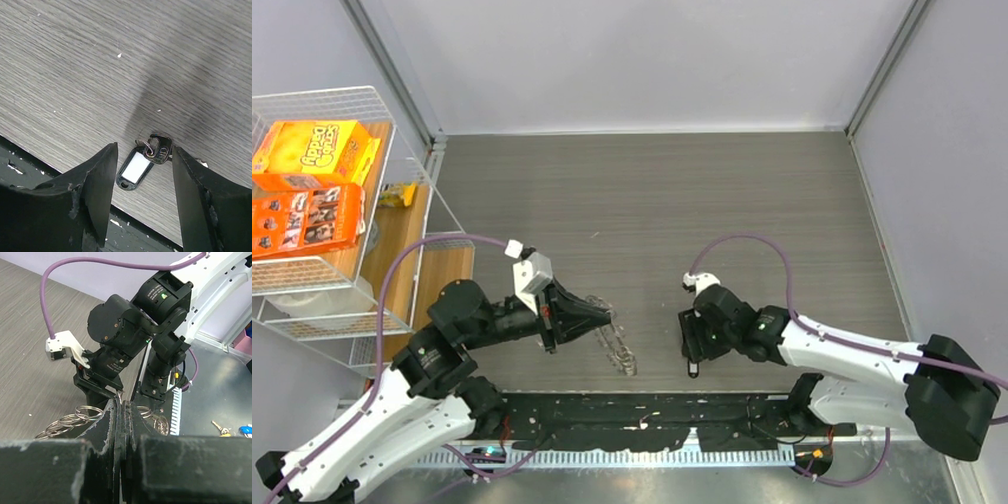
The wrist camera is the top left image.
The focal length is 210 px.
Query: how much left or right till im lined up with the dark tag at (134, 171)
Result: The left-right offset of the dark tag at (134, 171) with respect to the end effector is 0.4 inches to the left.
